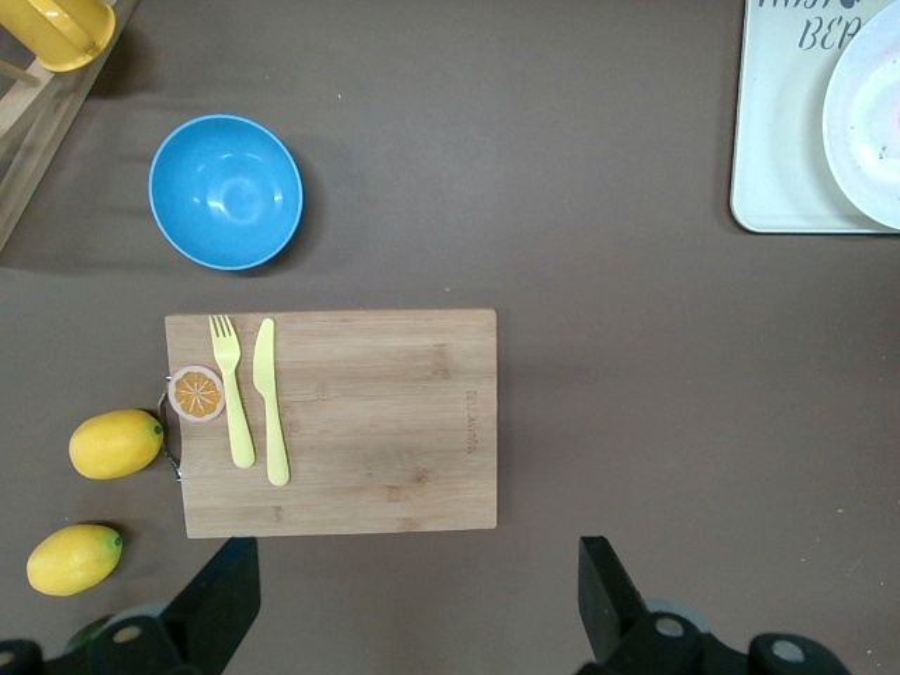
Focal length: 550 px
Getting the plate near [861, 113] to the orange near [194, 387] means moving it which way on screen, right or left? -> left
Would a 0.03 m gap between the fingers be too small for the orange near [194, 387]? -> yep
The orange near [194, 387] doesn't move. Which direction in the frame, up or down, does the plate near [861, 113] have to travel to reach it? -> down
